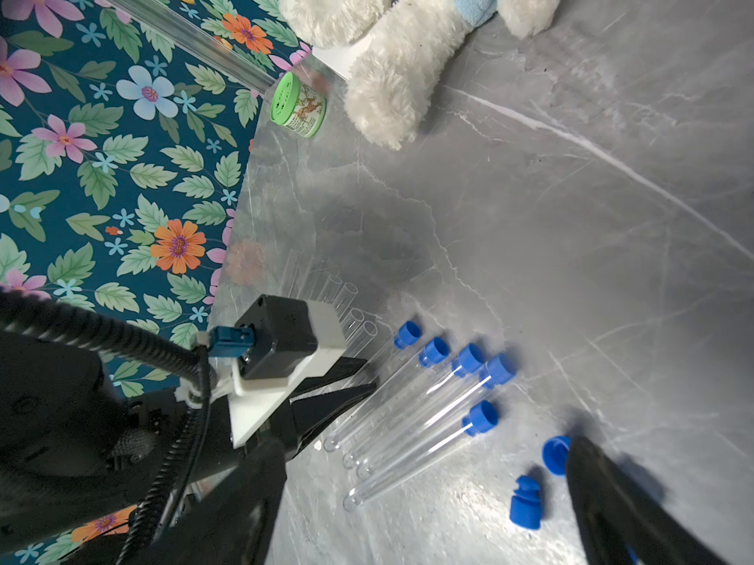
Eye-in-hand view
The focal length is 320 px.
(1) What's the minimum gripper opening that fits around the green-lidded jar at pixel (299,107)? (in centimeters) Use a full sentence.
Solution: The span of the green-lidded jar at pixel (299,107) from edge to edge is 7.2 cm.
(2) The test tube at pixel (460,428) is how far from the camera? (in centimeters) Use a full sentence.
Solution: The test tube at pixel (460,428) appears at a camera distance of 21.2 cm.
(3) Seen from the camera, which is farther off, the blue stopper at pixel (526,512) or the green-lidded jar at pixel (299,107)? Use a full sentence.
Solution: When the blue stopper at pixel (526,512) and the green-lidded jar at pixel (299,107) are compared by camera distance, the farther is the green-lidded jar.
